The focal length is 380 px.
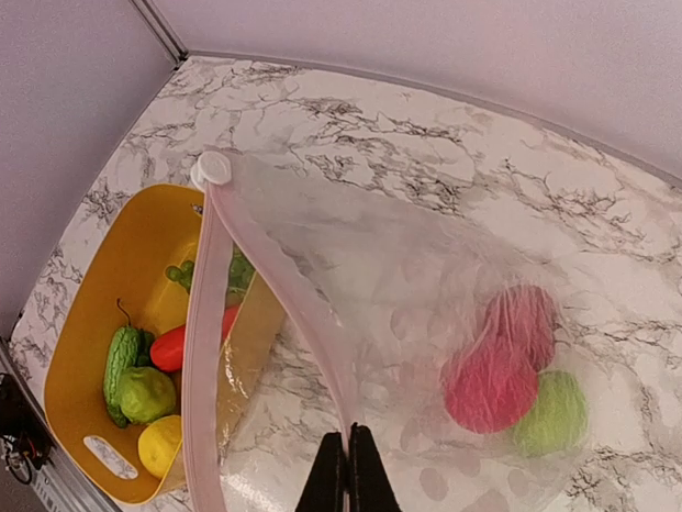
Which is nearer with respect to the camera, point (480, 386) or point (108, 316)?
point (480, 386)

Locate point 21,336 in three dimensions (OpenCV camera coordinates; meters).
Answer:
(-0.593, 0.151, 0.518)

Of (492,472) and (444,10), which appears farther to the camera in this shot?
(444,10)

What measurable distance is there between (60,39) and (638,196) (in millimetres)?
936

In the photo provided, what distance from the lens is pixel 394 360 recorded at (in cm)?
36.5

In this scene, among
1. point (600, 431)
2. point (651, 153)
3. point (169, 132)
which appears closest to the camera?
point (600, 431)

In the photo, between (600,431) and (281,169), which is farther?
(281,169)

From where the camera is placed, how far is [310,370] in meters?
0.378

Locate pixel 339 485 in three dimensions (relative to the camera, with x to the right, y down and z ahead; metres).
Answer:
(0.000, 0.049, 0.072)

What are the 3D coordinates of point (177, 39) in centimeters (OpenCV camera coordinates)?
(-35.4, -47.1, 67.8)

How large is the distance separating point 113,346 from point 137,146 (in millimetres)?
384

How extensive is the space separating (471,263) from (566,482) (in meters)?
0.253

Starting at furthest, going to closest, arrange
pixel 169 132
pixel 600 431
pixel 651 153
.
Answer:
1. pixel 169 132
2. pixel 651 153
3. pixel 600 431

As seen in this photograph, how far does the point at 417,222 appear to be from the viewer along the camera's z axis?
1.360ft

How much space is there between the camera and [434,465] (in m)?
0.319

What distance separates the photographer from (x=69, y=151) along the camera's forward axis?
0.581m

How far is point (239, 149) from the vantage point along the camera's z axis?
52.6 cm

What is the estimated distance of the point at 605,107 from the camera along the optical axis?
1.190ft

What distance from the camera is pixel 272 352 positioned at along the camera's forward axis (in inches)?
15.18

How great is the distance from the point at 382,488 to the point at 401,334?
31.4cm

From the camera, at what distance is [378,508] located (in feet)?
0.200

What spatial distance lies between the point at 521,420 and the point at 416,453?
10.4 centimetres

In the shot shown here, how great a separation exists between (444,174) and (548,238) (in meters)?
0.144
